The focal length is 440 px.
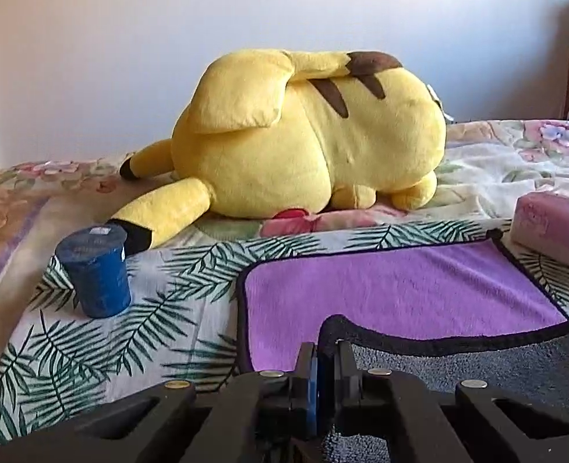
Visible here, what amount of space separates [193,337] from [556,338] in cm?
27.0

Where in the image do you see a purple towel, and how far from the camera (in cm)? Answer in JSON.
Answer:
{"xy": [395, 291], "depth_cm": 38.2}

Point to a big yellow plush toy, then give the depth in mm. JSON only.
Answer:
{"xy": [308, 146], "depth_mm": 556}

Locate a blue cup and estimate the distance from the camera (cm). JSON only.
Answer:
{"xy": [95, 271], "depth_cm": 34.9}

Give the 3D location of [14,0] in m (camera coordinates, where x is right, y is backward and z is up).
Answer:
(-1.062, -1.251, 0.889)

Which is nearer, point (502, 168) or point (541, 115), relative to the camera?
point (502, 168)

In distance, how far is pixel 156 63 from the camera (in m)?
1.455

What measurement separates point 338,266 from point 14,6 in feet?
5.448

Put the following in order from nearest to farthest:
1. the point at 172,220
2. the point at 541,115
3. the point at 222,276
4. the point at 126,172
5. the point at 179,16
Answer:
the point at 222,276 < the point at 172,220 < the point at 126,172 < the point at 179,16 < the point at 541,115

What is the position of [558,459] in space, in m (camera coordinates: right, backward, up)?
(0.045, -0.055, -0.038)

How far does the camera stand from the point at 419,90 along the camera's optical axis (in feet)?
1.884

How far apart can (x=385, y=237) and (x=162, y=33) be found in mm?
1297

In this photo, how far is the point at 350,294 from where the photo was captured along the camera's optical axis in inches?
15.03

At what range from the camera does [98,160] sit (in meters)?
0.830

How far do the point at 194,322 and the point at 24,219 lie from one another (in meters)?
0.386

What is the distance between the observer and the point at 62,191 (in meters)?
0.676

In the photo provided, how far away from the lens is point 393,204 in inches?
24.63

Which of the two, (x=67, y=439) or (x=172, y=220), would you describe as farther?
(x=172, y=220)

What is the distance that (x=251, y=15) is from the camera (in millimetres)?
1411

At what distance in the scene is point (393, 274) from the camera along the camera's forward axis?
40.6 cm
